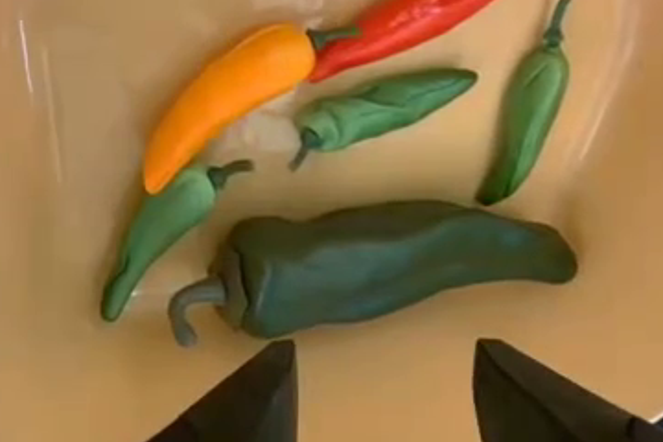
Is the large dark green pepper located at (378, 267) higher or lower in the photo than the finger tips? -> Higher
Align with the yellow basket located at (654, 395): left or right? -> Right
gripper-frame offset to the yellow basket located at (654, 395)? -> 94 millimeters right / 51 millimeters down / 71 millimeters forward
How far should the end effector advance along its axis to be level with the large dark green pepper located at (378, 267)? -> Roughly 69 millimeters
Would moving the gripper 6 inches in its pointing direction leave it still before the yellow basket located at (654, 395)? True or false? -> False
